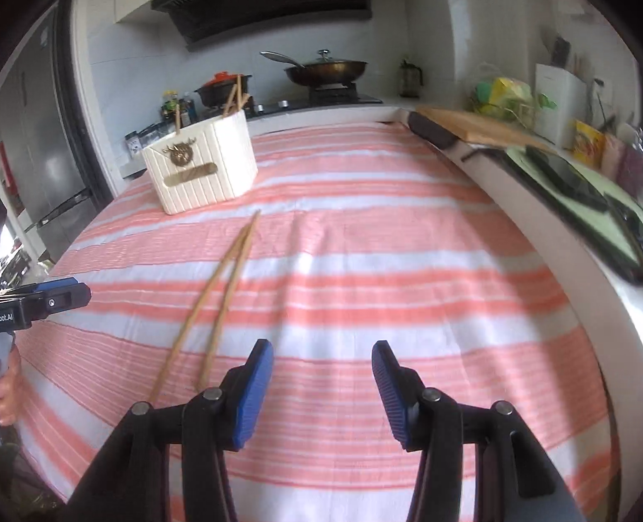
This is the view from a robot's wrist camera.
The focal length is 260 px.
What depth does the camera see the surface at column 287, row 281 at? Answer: 21.9 centimetres.
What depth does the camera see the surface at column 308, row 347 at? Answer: 16.8 centimetres.
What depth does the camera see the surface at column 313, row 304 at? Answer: 19.7 centimetres.
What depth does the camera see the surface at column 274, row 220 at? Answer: 30.2 centimetres.
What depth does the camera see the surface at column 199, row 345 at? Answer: 17.8 centimetres.
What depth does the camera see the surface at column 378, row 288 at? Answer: 20.1 centimetres.
